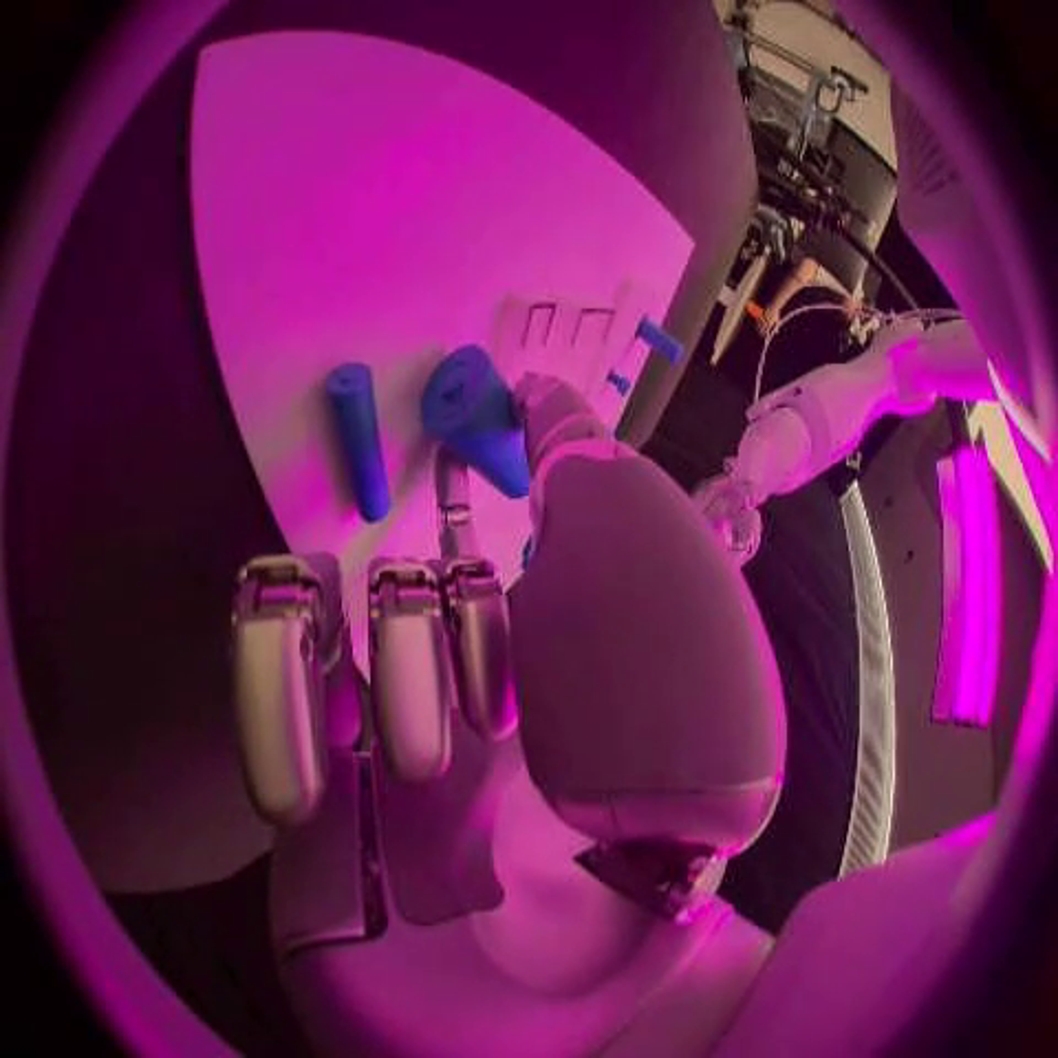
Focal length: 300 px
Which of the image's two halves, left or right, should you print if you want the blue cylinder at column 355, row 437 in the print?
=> left
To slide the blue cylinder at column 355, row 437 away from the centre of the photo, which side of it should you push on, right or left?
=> right
